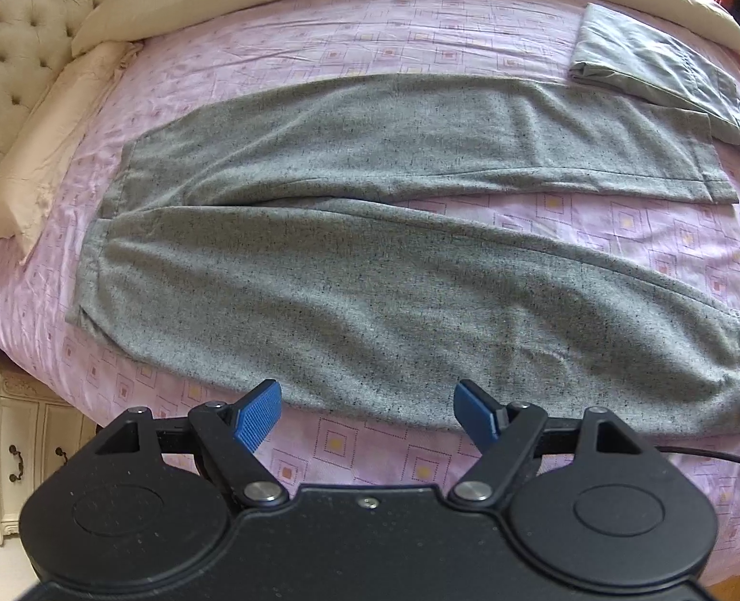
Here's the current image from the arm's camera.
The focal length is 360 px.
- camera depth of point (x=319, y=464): 11.9 inches
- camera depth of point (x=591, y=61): 12.4 inches
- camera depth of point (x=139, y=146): 17.9 inches
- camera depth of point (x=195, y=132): 16.8 inches
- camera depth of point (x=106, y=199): 17.2 inches
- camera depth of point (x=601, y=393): 9.7 inches
